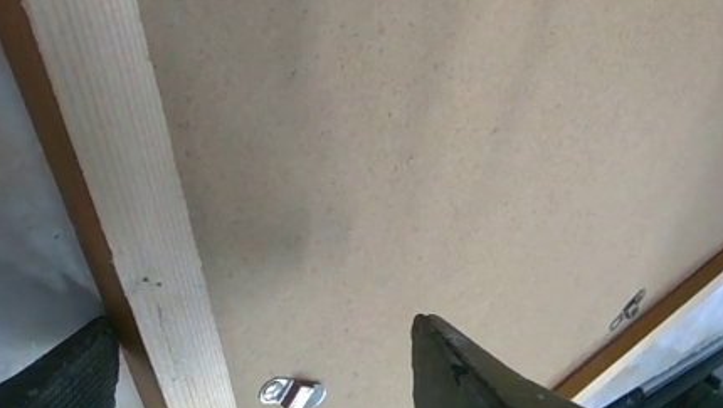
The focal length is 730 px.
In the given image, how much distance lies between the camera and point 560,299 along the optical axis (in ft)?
0.924

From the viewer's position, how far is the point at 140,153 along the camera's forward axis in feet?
0.370

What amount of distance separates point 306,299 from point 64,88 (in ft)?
0.293

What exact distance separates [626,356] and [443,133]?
22.0cm

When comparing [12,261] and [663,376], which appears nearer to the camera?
[12,261]

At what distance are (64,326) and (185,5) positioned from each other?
6.7cm

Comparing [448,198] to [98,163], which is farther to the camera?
[448,198]

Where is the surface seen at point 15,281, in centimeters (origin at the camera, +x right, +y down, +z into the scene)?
(-6.2, 1.4, 12.3)

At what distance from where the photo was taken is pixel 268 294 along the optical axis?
6.40 inches

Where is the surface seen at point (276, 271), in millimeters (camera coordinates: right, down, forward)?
(-19, 15, 160)

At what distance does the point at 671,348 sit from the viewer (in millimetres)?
475

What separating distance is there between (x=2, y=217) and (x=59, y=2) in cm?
4.2

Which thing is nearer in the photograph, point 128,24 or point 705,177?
point 128,24

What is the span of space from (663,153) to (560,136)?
0.074 meters

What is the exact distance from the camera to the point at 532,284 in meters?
0.257

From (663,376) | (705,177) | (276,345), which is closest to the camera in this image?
(276,345)

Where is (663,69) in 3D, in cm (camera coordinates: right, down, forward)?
(9.2, -4.1, 24.0)

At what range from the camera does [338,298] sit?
0.182 m

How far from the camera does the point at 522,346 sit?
28.0cm

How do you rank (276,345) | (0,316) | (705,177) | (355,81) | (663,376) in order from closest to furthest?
(0,316)
(355,81)
(276,345)
(705,177)
(663,376)

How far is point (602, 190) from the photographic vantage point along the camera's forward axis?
25.6 centimetres

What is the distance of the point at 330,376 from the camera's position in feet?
0.652
